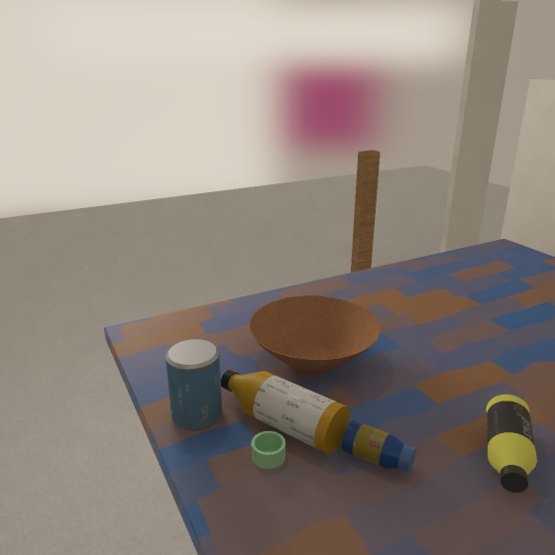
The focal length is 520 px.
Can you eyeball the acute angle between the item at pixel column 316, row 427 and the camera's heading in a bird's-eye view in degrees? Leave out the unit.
53
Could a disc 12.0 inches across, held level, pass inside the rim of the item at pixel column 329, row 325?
No.
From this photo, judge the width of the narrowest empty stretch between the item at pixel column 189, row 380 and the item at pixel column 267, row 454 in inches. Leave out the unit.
3.0
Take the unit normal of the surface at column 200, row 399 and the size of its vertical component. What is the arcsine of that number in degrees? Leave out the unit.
0
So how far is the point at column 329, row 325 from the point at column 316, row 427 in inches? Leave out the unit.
11.9
